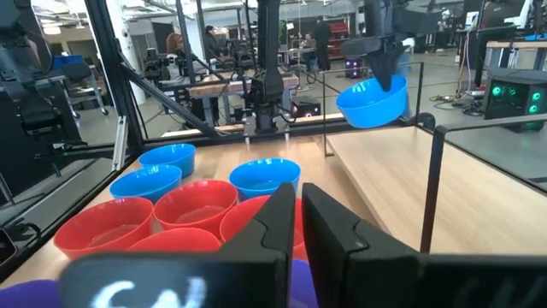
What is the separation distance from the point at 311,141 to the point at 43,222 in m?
0.535

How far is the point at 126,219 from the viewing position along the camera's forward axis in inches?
16.12

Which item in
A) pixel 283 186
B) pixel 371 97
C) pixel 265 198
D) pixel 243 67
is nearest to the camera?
pixel 283 186

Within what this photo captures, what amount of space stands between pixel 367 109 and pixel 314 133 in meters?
0.275

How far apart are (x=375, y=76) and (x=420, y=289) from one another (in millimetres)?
517

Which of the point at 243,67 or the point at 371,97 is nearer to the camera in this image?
the point at 371,97

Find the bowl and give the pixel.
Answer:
(371, 99)

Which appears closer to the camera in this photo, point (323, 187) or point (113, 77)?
point (323, 187)

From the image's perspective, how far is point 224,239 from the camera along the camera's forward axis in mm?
316

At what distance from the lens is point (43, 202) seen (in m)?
1.890

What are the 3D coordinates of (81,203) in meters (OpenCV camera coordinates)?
(-0.348, 0.094, 0.502)

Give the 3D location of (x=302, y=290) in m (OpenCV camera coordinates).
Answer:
(0.029, 0.130, 0.260)

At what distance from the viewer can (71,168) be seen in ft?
8.017

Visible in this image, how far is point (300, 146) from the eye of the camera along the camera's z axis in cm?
64.5

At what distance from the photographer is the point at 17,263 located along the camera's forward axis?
0.365m

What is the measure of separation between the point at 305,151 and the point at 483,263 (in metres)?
0.574

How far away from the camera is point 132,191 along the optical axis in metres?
0.486

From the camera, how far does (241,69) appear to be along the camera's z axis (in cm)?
172.2
